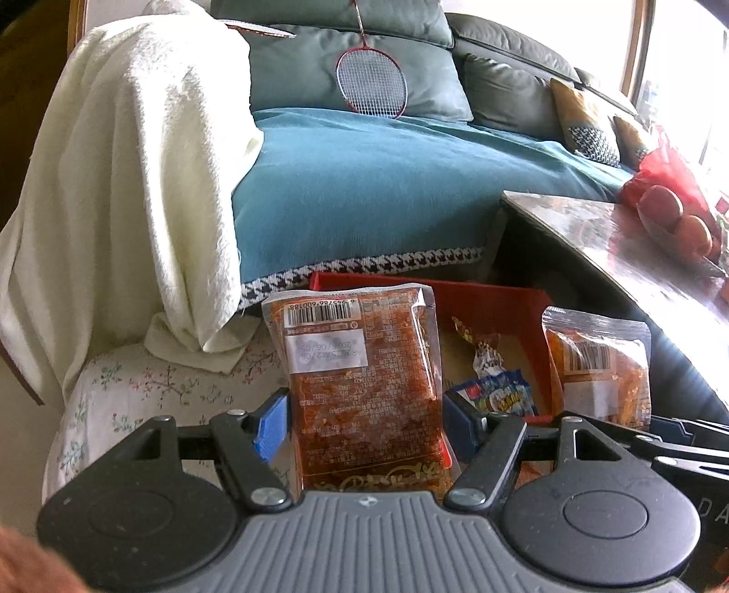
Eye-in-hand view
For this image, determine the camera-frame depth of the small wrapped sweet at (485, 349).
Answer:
roughly 36.7 centimeters
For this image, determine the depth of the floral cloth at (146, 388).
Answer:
roughly 29.8 centimeters
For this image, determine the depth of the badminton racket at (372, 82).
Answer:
roughly 73.5 centimeters
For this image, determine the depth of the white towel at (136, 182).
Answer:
roughly 22.2 centimeters
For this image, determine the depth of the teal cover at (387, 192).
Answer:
roughly 37.2 centimeters
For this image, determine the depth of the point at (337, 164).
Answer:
roughly 38.1 centimeters
